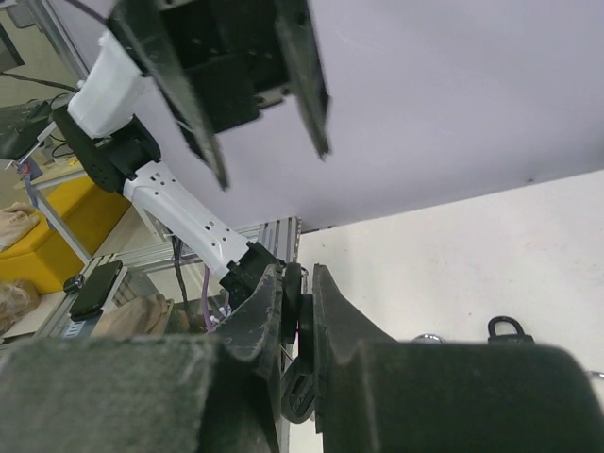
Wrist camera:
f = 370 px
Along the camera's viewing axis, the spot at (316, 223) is 90.2 cm out.
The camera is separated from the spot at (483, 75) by 70.0 cm.
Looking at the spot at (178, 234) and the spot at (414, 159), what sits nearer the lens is the spot at (178, 234).
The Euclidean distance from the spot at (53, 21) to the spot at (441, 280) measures 79.6 cm.
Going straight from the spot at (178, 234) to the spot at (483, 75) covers 63.1 cm.
